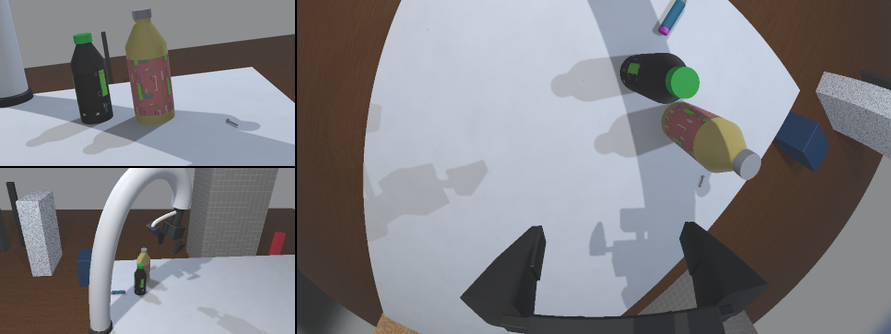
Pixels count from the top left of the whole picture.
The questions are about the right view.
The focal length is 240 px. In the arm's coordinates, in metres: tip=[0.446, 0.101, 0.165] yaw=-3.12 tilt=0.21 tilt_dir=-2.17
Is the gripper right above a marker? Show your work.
Marker: at (672, 16)
Going straight down, the gripper lands at: (583, 127)
Error right in the picture ~ 0.130 m
Error up in the picture ~ 0.169 m
Picture right, in the arm's axes = (cos(yaw), sin(yaw)) = (cos(-3.12), sin(-3.12)) = (-1.000, -0.022)
Picture up, in the arm's axes = (-sin(yaw), cos(yaw)) = (0.022, -1.000)
Move = error right * picture right + error up * picture up = 0.130 * (-1.000, -0.022) + 0.169 * (0.022, -1.000) = (-0.126, -0.172) m
Goal = tip + move = (0.446, 0.101) + (-0.126, -0.172) = (0.320, -0.071) m
Distance to move = sqrt((-0.126)**2 + (-0.172)**2) = 0.213 m
Lined up (within 0.02 m)? 0.213 >= 0.02, so no
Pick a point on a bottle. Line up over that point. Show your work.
Bottle: at (659, 77)
Going straight down, the gripper lands at: (583, 127)
Error right in the picture ~ 0.066 m
Error up in the picture ~ 0.084 m
Picture right, in the arm's axes = (cos(yaw), sin(yaw)) = (cos(-3.12), sin(-3.12)) = (-1.000, -0.022)
Picture up, in the arm's axes = (-sin(yaw), cos(yaw)) = (0.022, -1.000)
Move = error right * picture right + error up * picture up = 0.066 * (-1.000, -0.022) + 0.084 * (0.022, -1.000) = (-0.064, -0.085) m
Goal = tip + move = (0.446, 0.101) + (-0.064, -0.085) = (0.382, 0.016) m
Distance to move = sqrt((-0.064)**2 + (-0.085)**2) = 0.106 m
Lined up already (within 0.02 m)? 0.106 >= 0.02, so no
